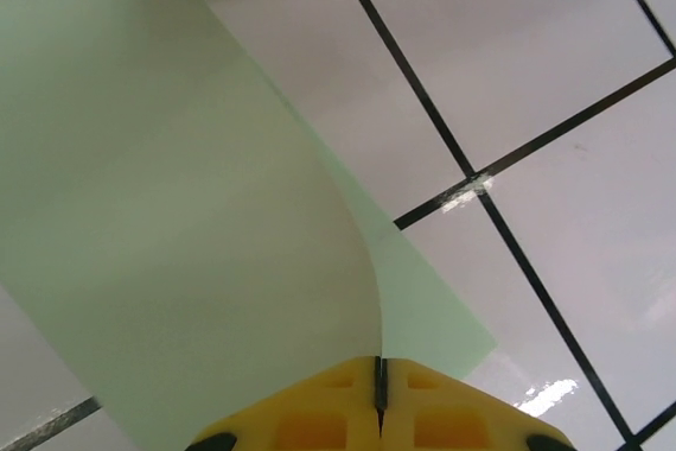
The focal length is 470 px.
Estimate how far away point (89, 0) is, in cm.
14.6
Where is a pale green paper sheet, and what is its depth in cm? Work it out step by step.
Pixel: (183, 251)
Endpoints: (43, 332), (293, 117)
Span in pixels = √((293 - 43)² + (332 - 117)²) = 330 px
Physical span ≈ 9.4 cm
Depth = focal length × physical span / span in pixels = 470 × 9.4 / 330 = 13.4 cm
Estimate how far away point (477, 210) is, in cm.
15.6
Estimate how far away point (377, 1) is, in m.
0.16
